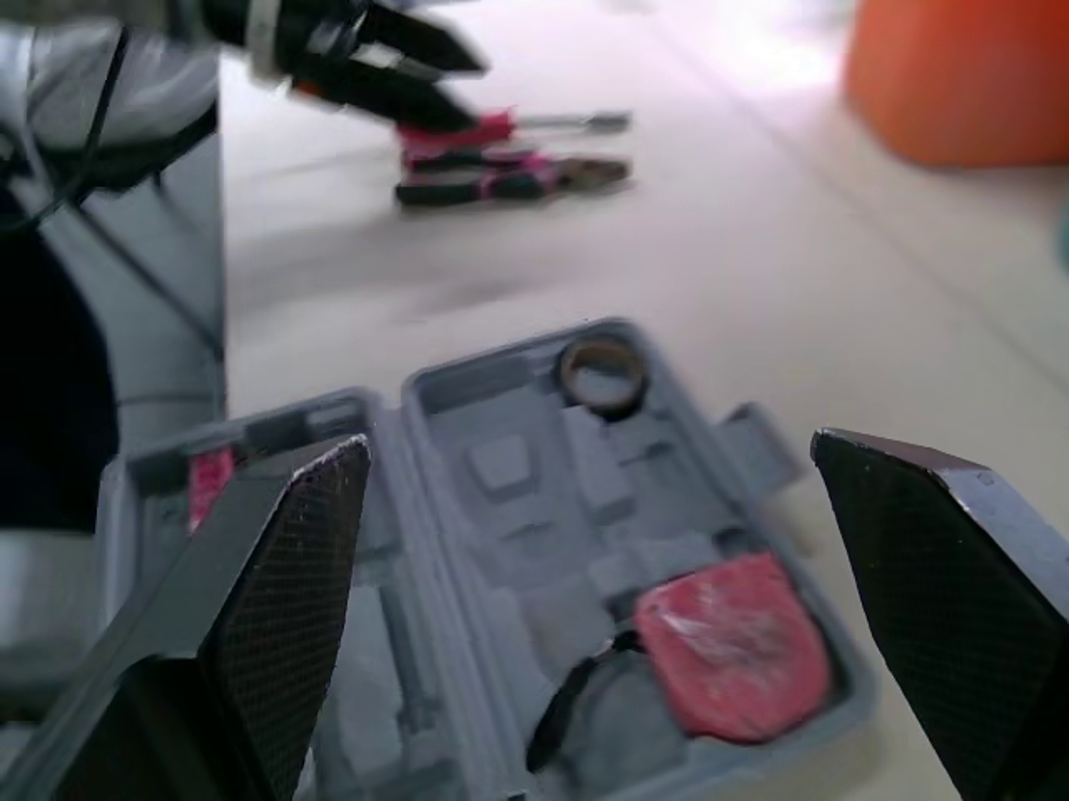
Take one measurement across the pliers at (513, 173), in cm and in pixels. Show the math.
True size ≈ 15.0 cm
Endpoints: (404, 181), (629, 165)
Size in pixels = √((629 − 404)² + (181 − 165)²) = 226 px
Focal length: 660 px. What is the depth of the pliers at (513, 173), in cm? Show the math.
Distance = focal length × true size / size in pixels = 660 × 15.0 / 226 = 43.8 cm
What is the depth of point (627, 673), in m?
0.230
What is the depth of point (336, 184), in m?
0.443
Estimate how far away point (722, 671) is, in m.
0.213
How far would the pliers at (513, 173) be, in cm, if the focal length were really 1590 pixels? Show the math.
Distance = focal length × true size / size in pixels = 1590 × 15.0 / 226 = 105.5 cm
